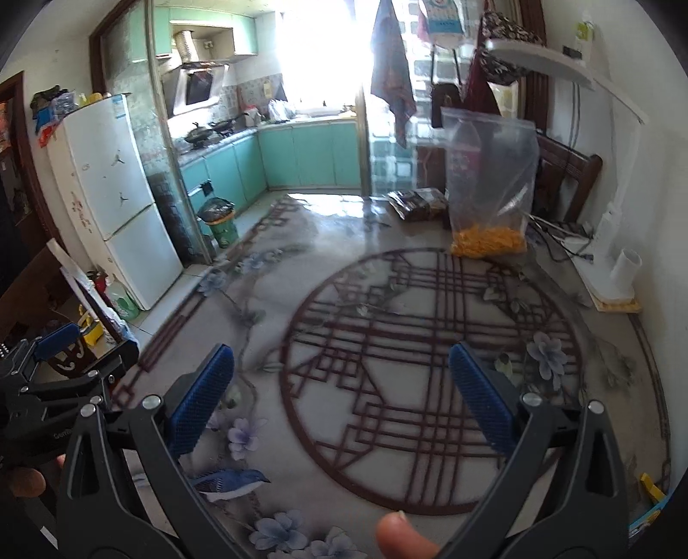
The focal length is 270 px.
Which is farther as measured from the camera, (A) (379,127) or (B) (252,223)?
(B) (252,223)

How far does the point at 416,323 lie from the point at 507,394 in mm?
282

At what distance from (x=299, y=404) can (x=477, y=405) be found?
235 millimetres

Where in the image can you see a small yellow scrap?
(650, 487)

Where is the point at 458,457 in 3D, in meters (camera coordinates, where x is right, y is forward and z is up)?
(0.117, 0.199, -0.190)

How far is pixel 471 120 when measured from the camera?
371mm

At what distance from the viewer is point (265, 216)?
649mm

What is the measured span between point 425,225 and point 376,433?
43.4 centimetres

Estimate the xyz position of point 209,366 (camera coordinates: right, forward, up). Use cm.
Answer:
(-5.4, 9.2, -3.9)

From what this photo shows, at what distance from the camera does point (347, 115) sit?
231.4 centimetres

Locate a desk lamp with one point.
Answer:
[610,265]

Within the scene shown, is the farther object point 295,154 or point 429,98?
point 295,154

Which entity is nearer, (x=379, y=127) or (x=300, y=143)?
(x=379, y=127)

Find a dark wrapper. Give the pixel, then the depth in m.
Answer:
[414,204], 0.559 m

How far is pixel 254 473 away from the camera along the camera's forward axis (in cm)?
20.2

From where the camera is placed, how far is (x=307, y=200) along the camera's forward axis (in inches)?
27.52

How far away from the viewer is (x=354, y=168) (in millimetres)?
2529

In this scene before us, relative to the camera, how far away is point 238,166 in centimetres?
233.1

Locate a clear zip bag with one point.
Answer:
(490,180)

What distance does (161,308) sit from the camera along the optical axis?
59.34 inches

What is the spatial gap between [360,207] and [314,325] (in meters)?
0.367
